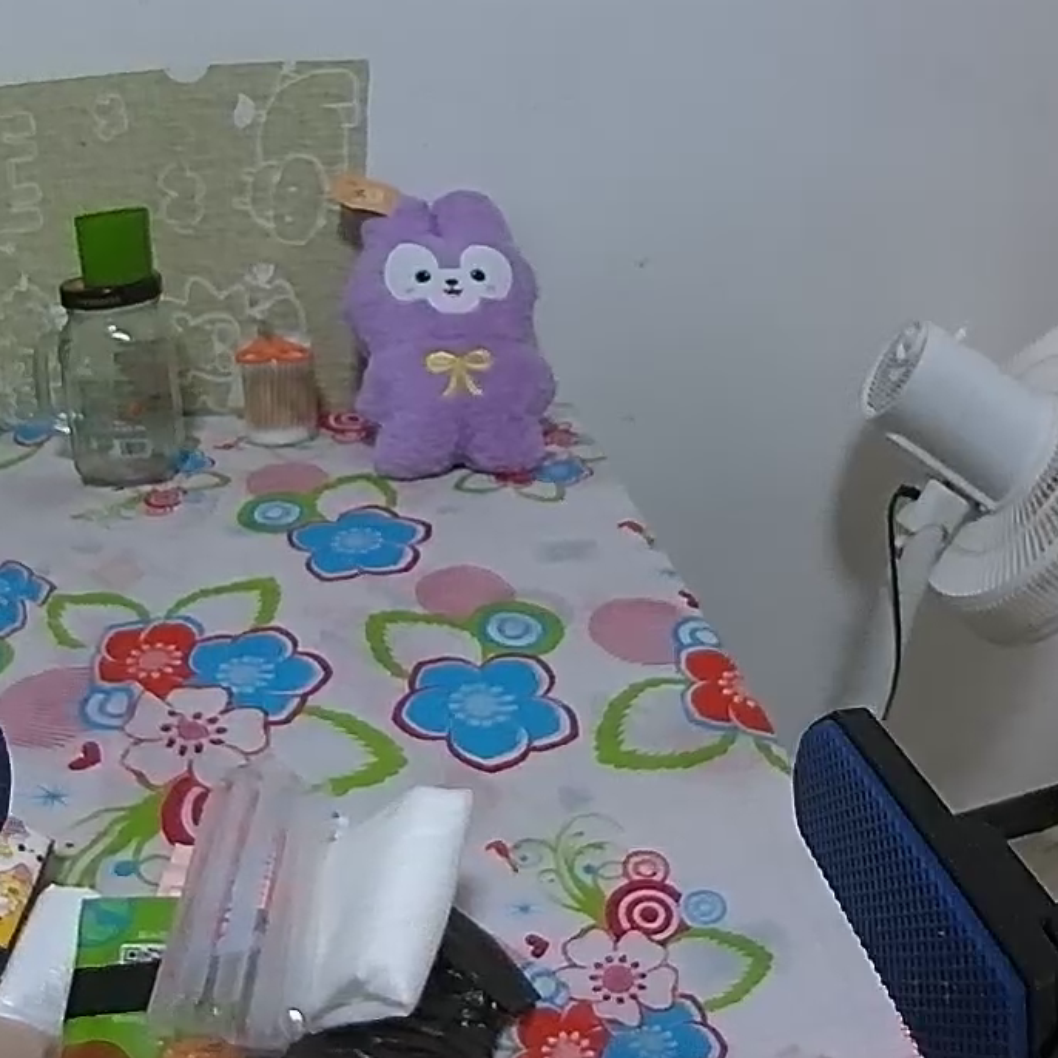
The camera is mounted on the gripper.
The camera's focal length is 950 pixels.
Which side of the white floor fan at <1054, 455> is the purple plush at <437, 289> not on, right or left?
Right.
If the picture were rotated 270 degrees clockwise, would the purple plush at <437, 289> appear below or above the white floor fan at <1054, 455>?
Below.
Looking from the bottom of the picture upward, is the purple plush at <437, 289> seen later than the white floor fan at <1054, 455>?
Yes.
If the gripper ignored the item closer to the image's top edge, which of the white floor fan at <1054, 455> or the purple plush at <437, 289> would it pick?
The white floor fan.
